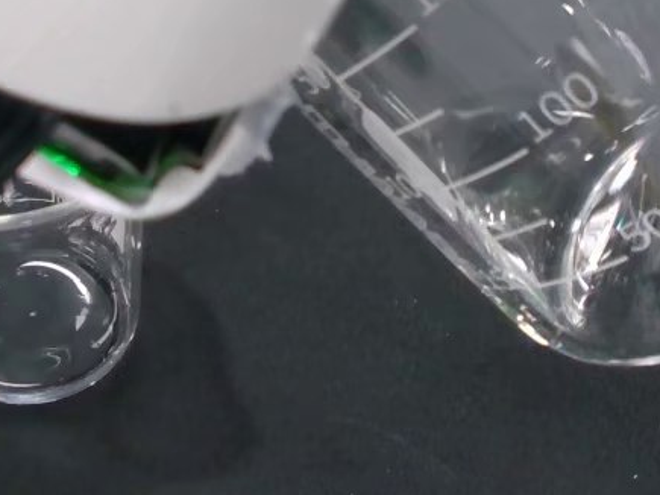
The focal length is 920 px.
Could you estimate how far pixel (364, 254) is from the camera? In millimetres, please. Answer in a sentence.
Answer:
Seen from the camera, pixel (364, 254) lies at a depth of 316 mm.
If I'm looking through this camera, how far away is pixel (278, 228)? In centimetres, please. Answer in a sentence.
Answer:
From where the picture was taken, pixel (278, 228) is about 31.5 cm away.
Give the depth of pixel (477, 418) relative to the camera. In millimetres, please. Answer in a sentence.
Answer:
The distance between the lens and pixel (477, 418) is 290 mm.
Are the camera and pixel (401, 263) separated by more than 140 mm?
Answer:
yep
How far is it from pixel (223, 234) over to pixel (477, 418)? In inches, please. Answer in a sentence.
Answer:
The 3D distance between pixel (223, 234) and pixel (477, 418) comes to 4.0 in.
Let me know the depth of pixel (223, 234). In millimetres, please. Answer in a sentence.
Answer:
Pixel (223, 234) has a depth from the camera of 309 mm.
